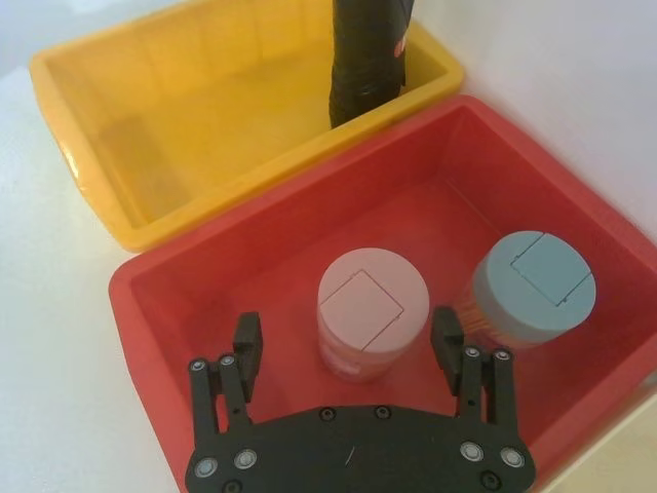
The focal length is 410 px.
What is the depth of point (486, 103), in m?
0.266
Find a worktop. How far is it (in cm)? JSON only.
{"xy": [42, 339], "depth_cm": 24.9}
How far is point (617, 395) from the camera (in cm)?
16.8
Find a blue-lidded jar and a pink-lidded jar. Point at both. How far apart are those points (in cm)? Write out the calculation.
Blue-lidded jar: pixel (534, 294), depth ≈ 17.7 cm
Pink-lidded jar: pixel (370, 325), depth ≈ 17.0 cm
Gap across the image ≈ 7.4 cm
Depth gap = 17.7 - 17.0 = 0.7 cm
Total distance = sqrt(gap across the image^2 + depth gap^2) = sqrt(7.4^2 + 0.7^2) = 7.4 cm
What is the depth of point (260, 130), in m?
0.326
